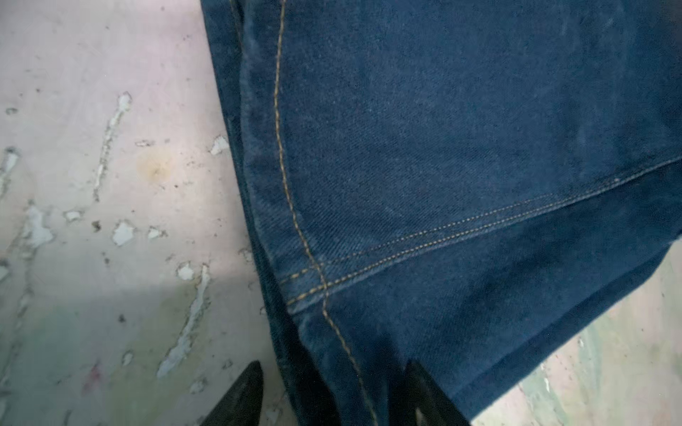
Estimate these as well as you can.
In the end effector frame, the vertical misalignment between the approach axis and the denim at [455, 144] is 68 millimetres up.
With respect to the fingers, the denim at [455, 144] is located on the right.
Measured along the approach axis, the fingertips are short of the denim at [455, 144] by 60 millimetres.
